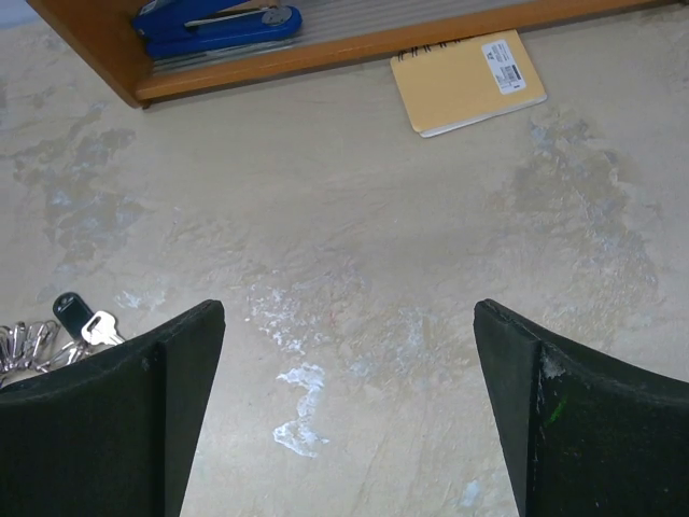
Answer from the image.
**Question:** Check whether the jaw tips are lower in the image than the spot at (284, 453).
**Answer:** no

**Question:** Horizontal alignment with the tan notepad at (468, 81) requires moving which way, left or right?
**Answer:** right

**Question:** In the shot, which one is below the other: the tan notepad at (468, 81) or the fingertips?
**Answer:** the fingertips

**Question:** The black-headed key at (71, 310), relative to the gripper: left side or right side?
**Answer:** left

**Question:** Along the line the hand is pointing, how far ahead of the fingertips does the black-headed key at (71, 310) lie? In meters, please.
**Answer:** approx. 0.101 m

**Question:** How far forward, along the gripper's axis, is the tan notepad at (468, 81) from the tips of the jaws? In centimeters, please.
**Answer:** approx. 24.4 cm

